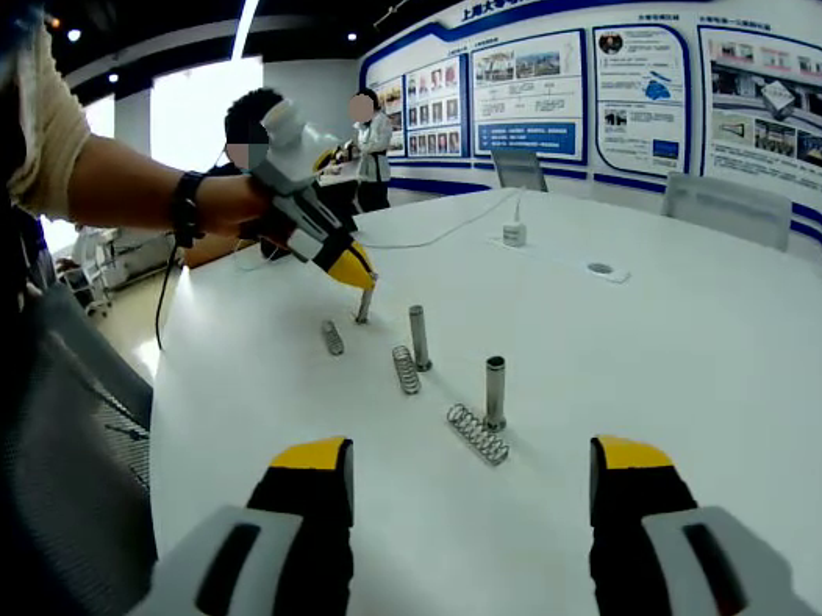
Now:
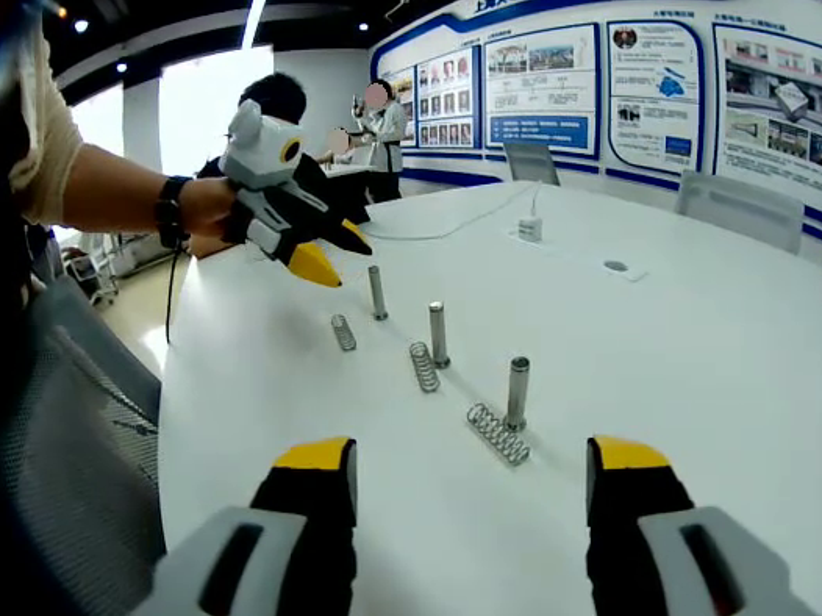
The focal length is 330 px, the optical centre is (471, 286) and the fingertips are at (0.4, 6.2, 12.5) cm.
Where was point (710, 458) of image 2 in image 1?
[697, 454]
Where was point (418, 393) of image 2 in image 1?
[400, 395]
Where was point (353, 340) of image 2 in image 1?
[341, 344]
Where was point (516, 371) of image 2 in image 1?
[492, 370]
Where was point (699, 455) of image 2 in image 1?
[691, 452]
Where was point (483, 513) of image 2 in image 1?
[464, 511]
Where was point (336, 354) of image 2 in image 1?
[325, 358]
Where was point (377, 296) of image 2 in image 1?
[365, 302]
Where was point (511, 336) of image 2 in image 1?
[493, 337]
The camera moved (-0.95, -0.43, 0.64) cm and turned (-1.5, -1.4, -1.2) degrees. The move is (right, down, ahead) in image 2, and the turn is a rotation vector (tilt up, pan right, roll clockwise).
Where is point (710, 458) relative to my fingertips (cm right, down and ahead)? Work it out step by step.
Same point in image 1: (697, 454)
Lens distortion: too large to triangulate
Depth by eye ≈ 16.1 cm
Right of the camera ≈ 16.6 cm
Down from the camera ≈ 12.0 cm
From the fingertips = (right, down, depth) - fingertips = (16.6, 12.0, 16.1) - (0.4, 6.2, 12.5) = (16.2, 5.8, 3.6) cm
Is that point where the fingertips would close? no
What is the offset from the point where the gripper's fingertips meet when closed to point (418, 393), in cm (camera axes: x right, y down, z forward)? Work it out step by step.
Same point in image 1: (400, 395)
Lens distortion: too large to triangulate
Depth by eye ≈ 24.4 cm
Right of the camera ≈ -4.1 cm
Down from the camera ≈ 8.3 cm
From the fingertips = (right, down, depth) - fingertips = (-4.1, 8.3, 24.4) - (0.4, 6.2, 12.5) = (-4.5, 2.1, 11.9) cm
Is that point where the fingertips would close? no
